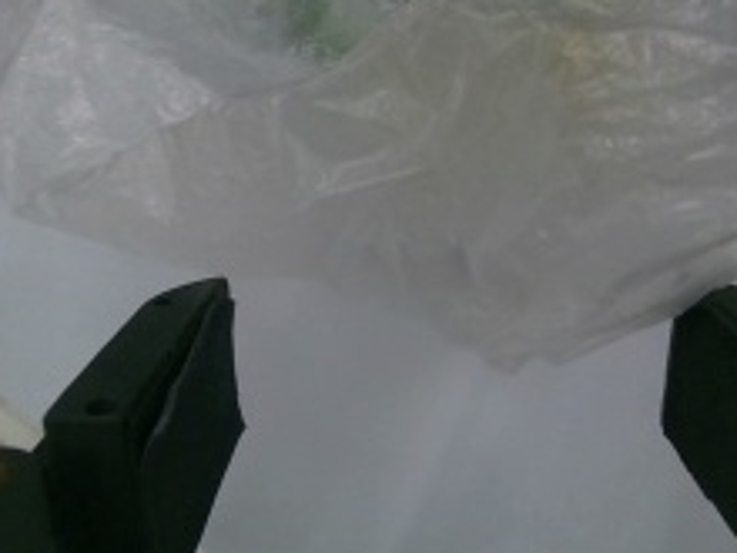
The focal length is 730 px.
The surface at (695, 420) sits 9.0 centimeters from the camera.
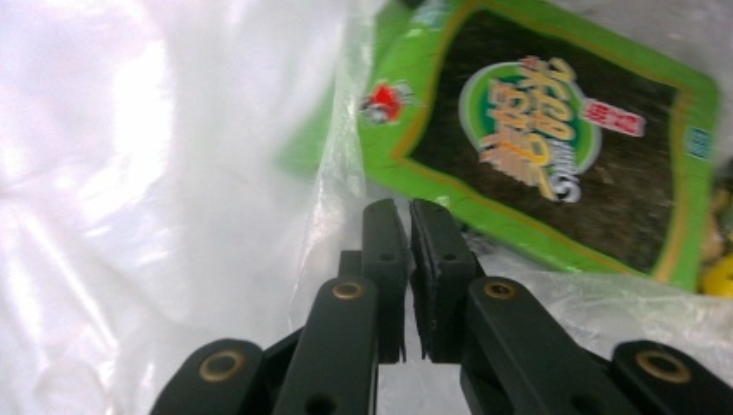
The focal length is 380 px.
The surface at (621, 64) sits 16.2 centimeters from the camera.
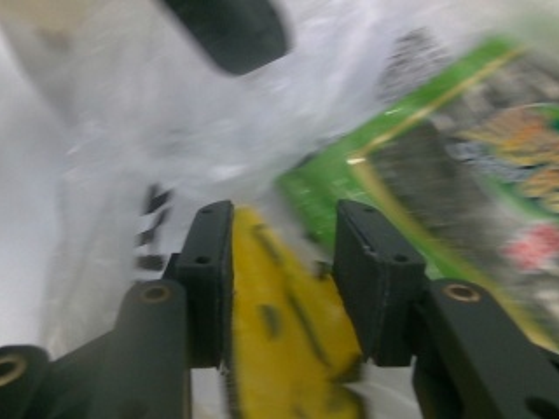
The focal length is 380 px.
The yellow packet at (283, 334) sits 9.4 centimeters from the camera.
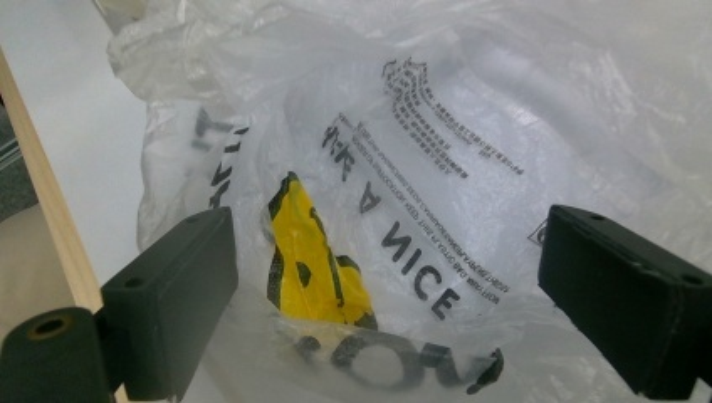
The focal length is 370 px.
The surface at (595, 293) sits 7.7 centimeters from the camera.
